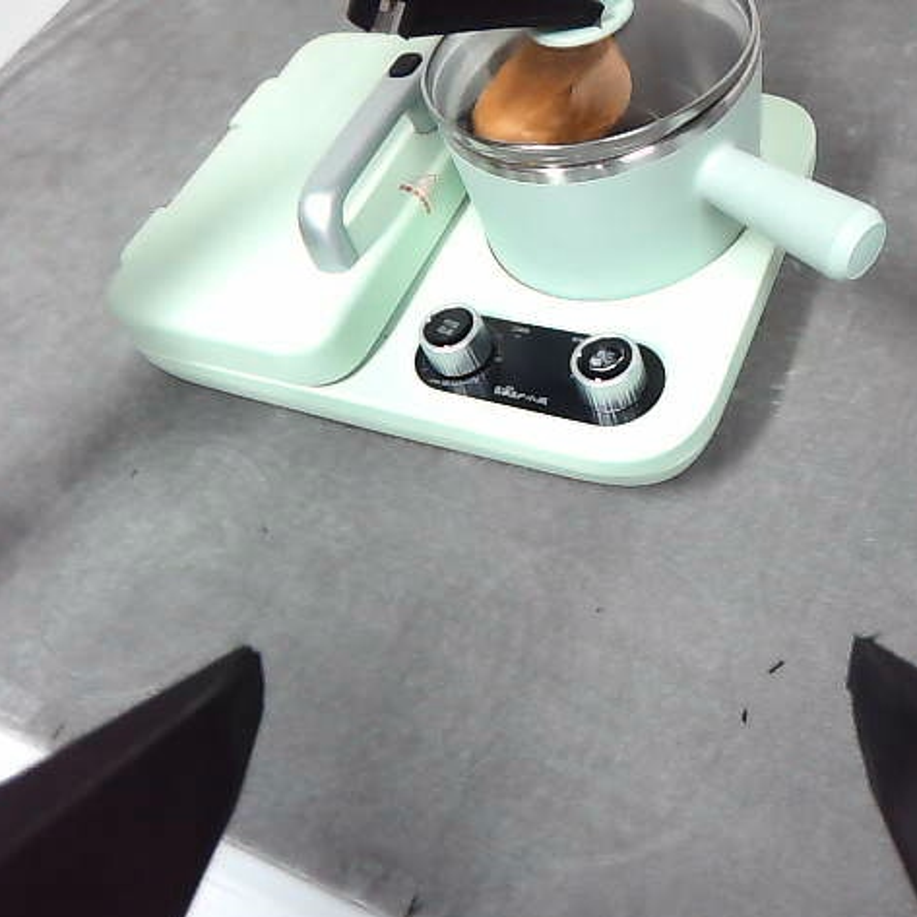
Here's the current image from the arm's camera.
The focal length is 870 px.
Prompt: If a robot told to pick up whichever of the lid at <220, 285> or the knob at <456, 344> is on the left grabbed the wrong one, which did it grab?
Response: the knob

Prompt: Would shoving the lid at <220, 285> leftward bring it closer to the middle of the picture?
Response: no

